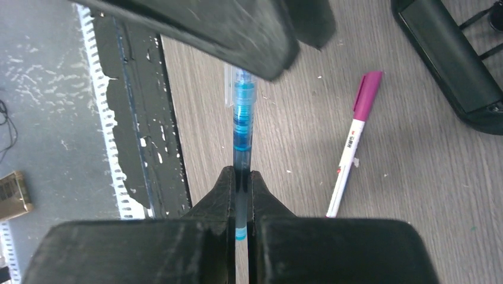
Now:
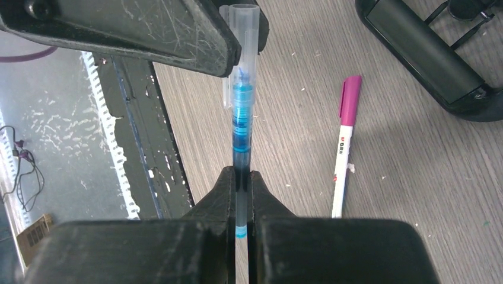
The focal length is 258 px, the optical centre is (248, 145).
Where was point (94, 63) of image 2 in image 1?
[89, 14]
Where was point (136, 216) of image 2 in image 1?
[121, 184]
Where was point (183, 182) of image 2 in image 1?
[177, 155]
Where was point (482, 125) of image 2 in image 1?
[489, 137]
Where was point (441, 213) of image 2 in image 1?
[433, 214]
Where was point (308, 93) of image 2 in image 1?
[324, 81]
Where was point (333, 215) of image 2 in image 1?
[331, 206]
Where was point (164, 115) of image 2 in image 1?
[165, 82]
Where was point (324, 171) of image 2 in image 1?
[327, 162]
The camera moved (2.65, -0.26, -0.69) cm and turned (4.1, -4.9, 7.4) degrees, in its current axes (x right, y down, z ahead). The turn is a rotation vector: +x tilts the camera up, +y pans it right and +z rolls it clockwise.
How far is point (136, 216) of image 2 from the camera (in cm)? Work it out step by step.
In image 1: (121, 184)
Lens distortion: small
Without the rotation = (121, 184) rotated by (-4.1, 4.9, -7.4) degrees = (153, 216)
Disparity in x = 153 - 136 = 17 px
Pixels from centre = 153 - 248 = -95 px
Depth = (focal length · move right - pixels from centre · move ahead) / disparity = (258 · 2.65 - (-95) · (-0.69)) / 17 = (683.7 - 65.55) / 17 = 618.15 / 17 = 36.4 cm
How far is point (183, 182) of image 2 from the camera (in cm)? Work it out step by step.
In image 1: (177, 155)
Lens distortion: small
Without the rotation = (177, 155) rotated by (-4.1, 4.9, -7.4) degrees = (203, 181)
Disparity in x = 203 - 183 = 20 px
Pixels from centre = 203 - 248 = -45 px
Depth = (focal length · move right - pixels from centre · move ahead) / disparity = (258 · 2.65 - (-45) · (-0.69)) / 20 = (683.7 - 31.05) / 20 = 652.65 / 20 = 32.6 cm
